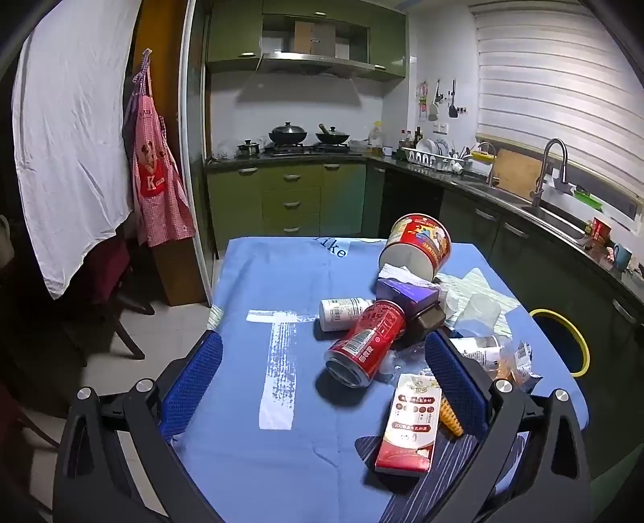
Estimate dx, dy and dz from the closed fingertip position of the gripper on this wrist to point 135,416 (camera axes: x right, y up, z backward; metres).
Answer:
(-0.055, -0.011, 0.082)

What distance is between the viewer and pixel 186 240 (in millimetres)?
1216

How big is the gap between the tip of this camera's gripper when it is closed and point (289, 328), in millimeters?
251

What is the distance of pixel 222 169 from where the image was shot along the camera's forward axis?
1569 millimetres

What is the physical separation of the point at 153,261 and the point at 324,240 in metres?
1.473

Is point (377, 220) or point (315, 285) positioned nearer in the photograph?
point (315, 285)

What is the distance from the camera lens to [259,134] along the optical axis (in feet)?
6.374

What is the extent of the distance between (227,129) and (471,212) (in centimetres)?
197.6

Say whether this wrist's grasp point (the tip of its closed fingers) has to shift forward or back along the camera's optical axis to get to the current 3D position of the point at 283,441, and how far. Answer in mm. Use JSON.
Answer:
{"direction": "forward", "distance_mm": 86}

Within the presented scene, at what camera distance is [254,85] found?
67.15 inches

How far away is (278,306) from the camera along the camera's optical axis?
41.1 cm

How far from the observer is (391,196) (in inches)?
65.67

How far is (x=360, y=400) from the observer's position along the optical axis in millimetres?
263

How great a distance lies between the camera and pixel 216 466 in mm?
178

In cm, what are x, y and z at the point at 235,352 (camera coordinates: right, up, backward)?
(-11.9, -12.3, -32.1)

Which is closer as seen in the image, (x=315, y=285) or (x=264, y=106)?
(x=315, y=285)

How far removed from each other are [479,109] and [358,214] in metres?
1.381

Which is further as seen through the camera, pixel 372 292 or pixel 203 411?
pixel 372 292

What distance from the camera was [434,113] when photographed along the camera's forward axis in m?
1.648

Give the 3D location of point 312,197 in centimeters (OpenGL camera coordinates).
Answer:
(-5.6, 53.1, -189.6)

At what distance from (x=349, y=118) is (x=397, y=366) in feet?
7.978

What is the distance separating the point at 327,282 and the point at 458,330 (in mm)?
256

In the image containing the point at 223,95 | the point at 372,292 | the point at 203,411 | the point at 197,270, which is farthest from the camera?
the point at 223,95

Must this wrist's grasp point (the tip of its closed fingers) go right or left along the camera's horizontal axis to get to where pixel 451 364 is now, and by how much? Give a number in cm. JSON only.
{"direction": "right", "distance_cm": 5.1}

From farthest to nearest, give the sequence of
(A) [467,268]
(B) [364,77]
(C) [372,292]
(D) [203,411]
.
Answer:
(B) [364,77], (A) [467,268], (C) [372,292], (D) [203,411]

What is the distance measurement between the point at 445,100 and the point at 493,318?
6.624ft

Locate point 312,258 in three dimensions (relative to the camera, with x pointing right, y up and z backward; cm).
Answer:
(-1.6, 1.5, -54.5)
